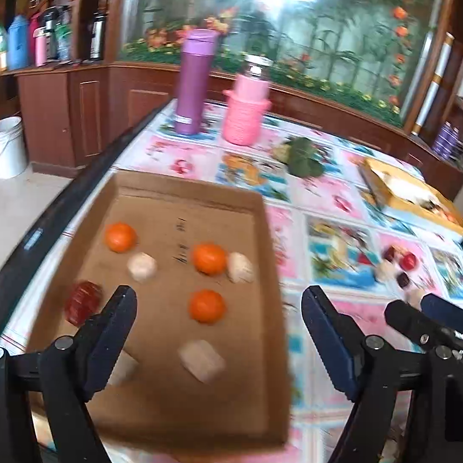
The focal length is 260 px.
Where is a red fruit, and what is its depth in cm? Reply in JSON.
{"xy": [84, 302], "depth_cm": 19.9}
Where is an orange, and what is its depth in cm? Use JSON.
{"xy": [207, 306], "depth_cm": 21.8}
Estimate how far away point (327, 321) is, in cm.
8.6
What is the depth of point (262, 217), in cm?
32.7
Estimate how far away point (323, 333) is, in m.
0.087
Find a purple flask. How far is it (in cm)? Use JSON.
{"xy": [193, 81], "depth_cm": 45.3}
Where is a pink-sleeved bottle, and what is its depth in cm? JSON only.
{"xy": [247, 111], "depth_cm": 47.3}
